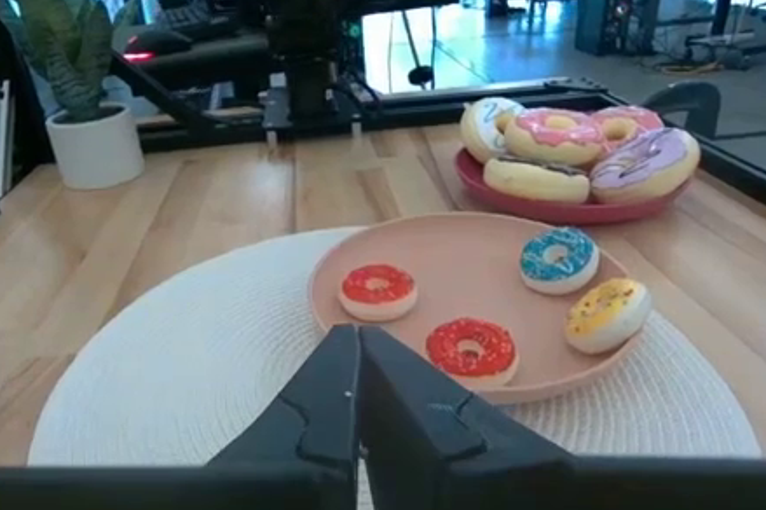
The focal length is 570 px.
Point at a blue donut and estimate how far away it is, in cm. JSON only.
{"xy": [543, 269], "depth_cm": 35.8}
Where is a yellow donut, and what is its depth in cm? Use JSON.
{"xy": [609, 313], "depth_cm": 29.1}
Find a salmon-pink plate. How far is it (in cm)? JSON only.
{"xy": [458, 248], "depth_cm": 41.6}
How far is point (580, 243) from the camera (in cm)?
35.9
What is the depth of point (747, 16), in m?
3.910
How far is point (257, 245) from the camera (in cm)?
47.2
